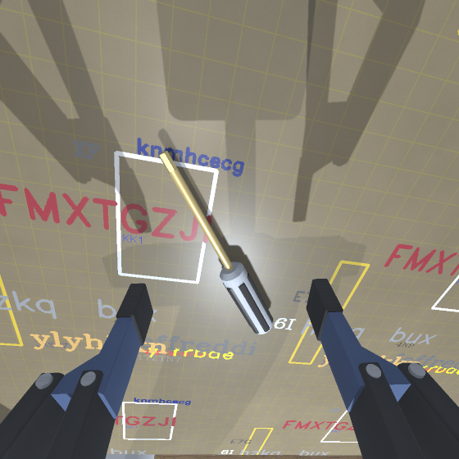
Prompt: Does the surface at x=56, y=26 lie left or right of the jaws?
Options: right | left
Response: left

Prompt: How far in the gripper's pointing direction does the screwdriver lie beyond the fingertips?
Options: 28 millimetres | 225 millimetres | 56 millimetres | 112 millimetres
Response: 28 millimetres

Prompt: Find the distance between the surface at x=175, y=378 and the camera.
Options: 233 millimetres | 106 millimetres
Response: 233 millimetres

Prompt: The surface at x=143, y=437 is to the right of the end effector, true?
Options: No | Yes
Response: No

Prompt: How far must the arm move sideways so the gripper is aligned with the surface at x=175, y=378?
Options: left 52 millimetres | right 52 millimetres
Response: left 52 millimetres

